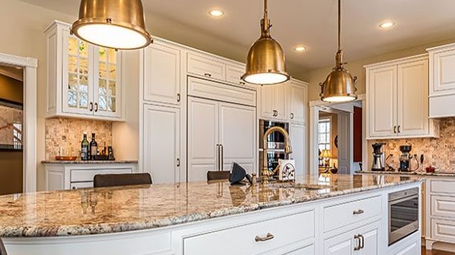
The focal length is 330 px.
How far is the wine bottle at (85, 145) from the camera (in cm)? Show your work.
Edges: (84, 132), (84, 160)
Actual span: about 31.4 cm
Span in pixels = 160 - 132 = 28 px
Depth = focal length * actual span / span in pixels = 330 * 31.4 / 28 = 370.1 cm
